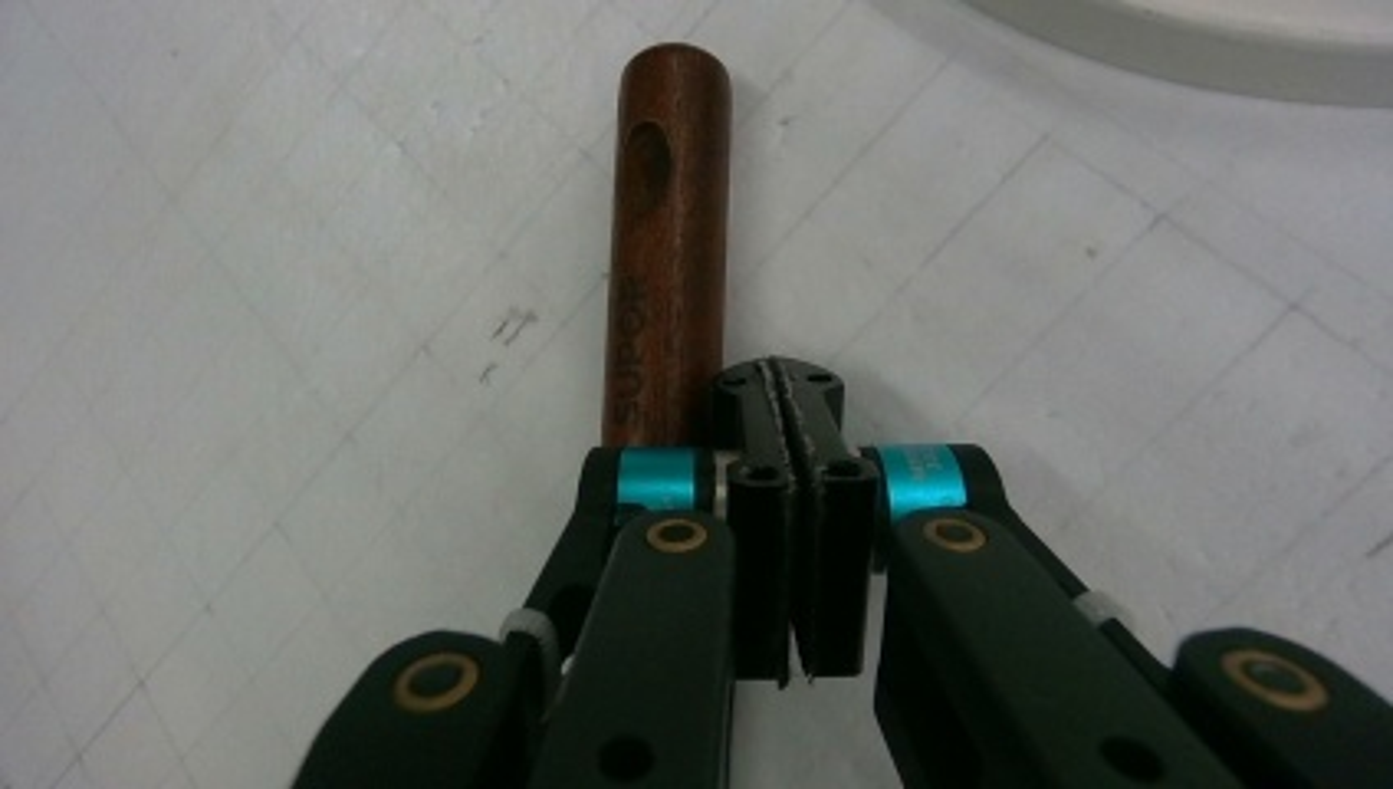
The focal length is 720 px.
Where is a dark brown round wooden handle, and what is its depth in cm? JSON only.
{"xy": [665, 340], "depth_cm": 9.4}
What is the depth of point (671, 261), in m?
0.10
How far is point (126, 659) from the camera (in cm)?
15.1
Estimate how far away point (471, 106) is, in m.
0.14
